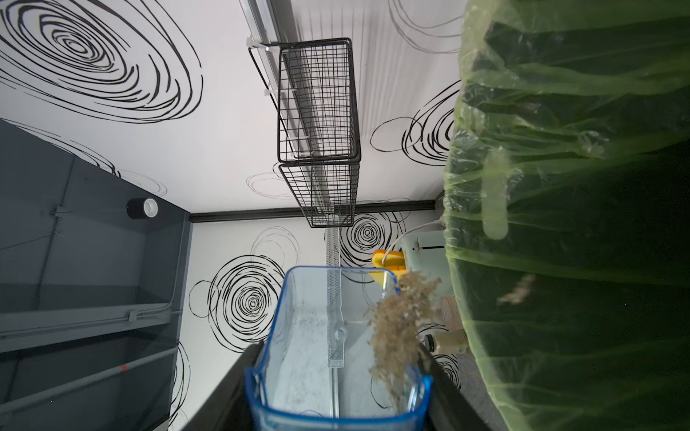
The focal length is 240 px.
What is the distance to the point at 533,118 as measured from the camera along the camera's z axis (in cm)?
15.3

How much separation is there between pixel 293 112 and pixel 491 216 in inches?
13.35

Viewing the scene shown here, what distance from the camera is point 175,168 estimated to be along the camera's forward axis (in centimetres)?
62.0

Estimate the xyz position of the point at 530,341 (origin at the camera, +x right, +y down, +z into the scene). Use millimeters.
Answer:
(103, 65, 140)

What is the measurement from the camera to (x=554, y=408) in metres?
0.110

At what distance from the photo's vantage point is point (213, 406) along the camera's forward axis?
0.206ft

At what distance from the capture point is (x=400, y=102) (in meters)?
0.454

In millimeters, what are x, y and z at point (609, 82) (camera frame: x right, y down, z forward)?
(137, -64, 131)

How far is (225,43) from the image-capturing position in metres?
0.320

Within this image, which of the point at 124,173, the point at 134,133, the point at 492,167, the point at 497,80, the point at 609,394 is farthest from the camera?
the point at 124,173

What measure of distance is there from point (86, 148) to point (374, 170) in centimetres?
67.5

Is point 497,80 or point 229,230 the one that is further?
point 229,230

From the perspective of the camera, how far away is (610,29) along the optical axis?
115 mm

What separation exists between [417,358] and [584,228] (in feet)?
0.537

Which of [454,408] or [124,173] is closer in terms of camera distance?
[454,408]

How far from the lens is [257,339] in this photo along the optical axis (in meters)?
0.846

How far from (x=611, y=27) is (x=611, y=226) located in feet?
0.380

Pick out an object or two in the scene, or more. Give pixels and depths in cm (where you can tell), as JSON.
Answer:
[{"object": "shavings", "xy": [399, 330]}, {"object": "liner", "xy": [562, 223], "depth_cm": 17.2}]
